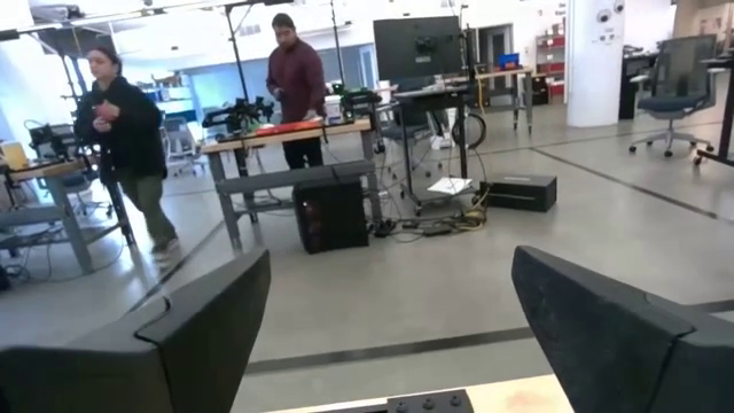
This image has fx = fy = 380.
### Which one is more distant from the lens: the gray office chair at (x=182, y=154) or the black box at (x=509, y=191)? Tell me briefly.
The gray office chair, by depth.

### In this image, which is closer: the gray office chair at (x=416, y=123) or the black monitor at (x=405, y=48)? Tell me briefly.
The closer one is the black monitor.

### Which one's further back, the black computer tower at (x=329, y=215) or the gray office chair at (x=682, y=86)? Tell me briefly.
The gray office chair is further.

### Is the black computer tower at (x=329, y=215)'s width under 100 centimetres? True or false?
True.

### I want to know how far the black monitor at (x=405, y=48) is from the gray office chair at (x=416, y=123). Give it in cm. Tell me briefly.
Roughly 78.4 centimetres in a straight line.

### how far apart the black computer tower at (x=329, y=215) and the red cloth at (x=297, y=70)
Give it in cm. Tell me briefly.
Straight line: 113.1 centimetres.

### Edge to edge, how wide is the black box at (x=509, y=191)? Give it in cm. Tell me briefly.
Just about 28.9 centimetres.

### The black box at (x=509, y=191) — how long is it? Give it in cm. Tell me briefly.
About 49.0 centimetres.

